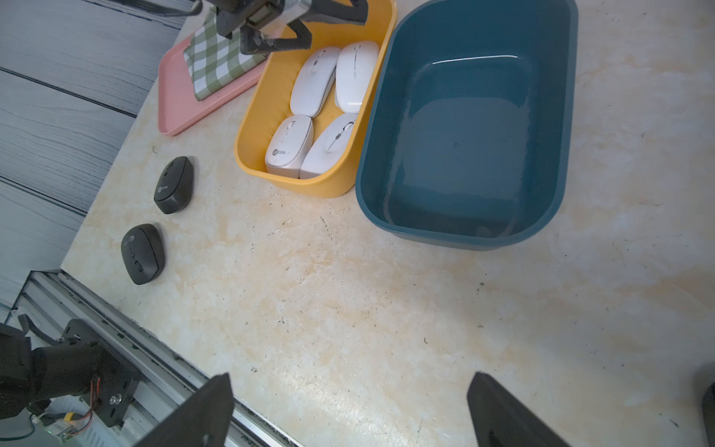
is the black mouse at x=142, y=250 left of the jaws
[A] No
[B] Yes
[B] Yes
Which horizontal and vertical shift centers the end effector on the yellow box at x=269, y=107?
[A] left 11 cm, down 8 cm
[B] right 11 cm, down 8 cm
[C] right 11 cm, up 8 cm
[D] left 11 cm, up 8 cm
[D] left 11 cm, up 8 cm
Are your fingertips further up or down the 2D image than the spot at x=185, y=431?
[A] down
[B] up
[B] up
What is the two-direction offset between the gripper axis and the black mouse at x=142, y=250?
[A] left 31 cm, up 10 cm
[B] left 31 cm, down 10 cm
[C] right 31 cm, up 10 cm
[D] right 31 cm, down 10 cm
[B] left 31 cm, down 10 cm
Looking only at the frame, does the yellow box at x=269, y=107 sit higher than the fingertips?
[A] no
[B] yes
[B] yes
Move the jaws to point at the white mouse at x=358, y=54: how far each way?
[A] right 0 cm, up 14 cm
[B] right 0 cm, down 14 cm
[A] right 0 cm, up 14 cm
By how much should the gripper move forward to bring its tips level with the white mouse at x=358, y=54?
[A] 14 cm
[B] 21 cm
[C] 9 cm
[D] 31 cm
[D] 31 cm
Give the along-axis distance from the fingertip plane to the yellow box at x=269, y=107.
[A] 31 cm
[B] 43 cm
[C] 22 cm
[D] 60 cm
[A] 31 cm
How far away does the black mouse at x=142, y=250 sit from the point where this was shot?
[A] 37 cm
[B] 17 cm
[A] 37 cm
